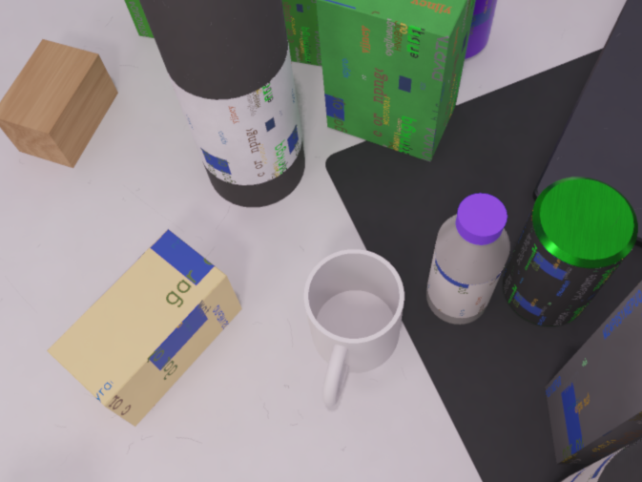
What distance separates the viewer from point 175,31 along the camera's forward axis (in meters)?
0.421

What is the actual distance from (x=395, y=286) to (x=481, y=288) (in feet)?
0.196

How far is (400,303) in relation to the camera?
1.610 ft

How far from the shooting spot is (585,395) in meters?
0.440

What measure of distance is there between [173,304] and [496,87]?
0.360 meters

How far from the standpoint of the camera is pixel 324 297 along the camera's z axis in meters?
0.560

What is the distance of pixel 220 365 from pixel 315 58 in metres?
0.300

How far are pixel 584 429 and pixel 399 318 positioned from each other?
0.134 metres

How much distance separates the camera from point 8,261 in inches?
23.96

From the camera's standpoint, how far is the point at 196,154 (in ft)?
2.114

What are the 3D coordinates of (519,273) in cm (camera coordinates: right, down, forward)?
(14.3, 2.3, 51.4)

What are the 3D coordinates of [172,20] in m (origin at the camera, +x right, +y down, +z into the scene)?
(-0.087, -0.129, 0.413)

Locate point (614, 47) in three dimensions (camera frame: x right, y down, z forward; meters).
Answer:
(0.269, -0.177, 0.651)

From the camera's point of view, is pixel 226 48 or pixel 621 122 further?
pixel 621 122

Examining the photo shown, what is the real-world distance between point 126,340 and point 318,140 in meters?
0.255

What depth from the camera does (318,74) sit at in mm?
675

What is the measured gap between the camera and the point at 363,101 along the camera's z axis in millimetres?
586

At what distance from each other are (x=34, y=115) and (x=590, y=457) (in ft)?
1.672

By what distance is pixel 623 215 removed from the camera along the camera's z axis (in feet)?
1.501
